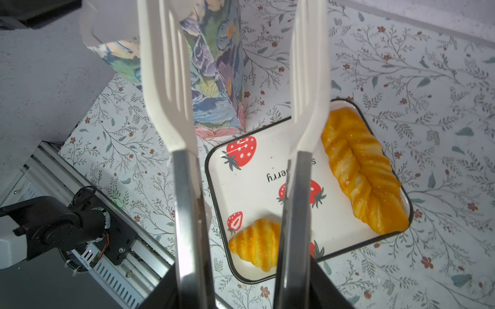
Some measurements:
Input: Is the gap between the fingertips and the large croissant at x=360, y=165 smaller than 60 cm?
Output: Yes.
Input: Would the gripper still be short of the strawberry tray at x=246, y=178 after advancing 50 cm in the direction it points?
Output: No.
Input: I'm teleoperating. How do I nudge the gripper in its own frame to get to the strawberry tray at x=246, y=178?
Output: Right: 0.6 cm, then down: 13.4 cm, then forward: 25.0 cm.
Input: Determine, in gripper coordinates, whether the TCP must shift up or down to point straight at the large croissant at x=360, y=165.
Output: Down.
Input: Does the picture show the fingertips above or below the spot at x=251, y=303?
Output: Above.
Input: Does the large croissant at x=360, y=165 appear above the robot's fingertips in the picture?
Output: Yes.
